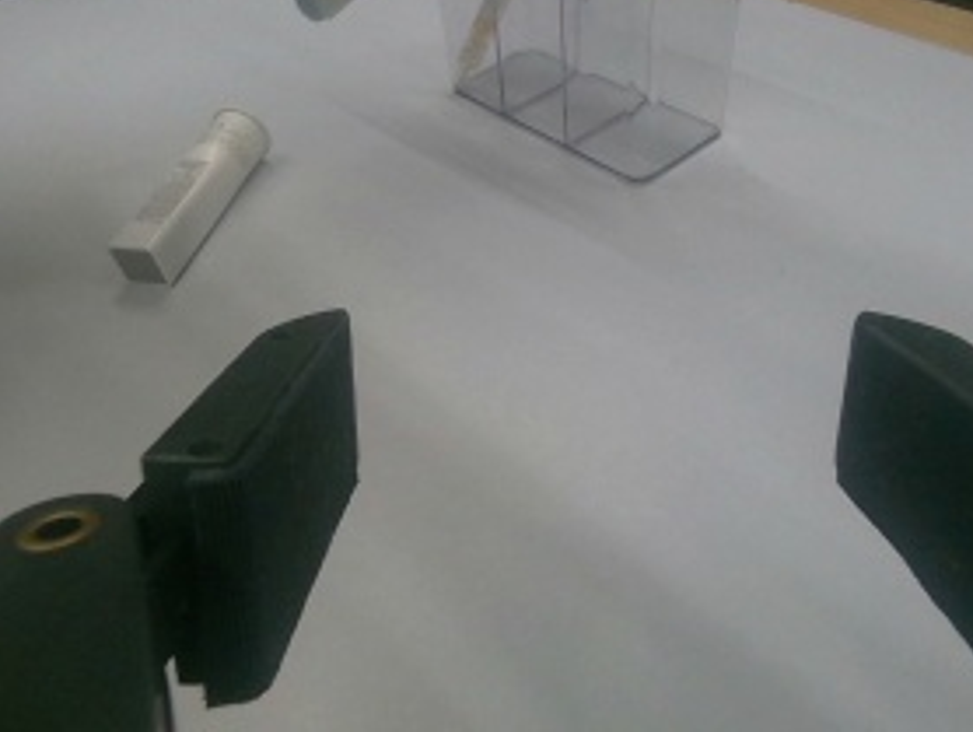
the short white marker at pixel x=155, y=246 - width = 1 inch.
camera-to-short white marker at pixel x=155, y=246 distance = 11 inches.
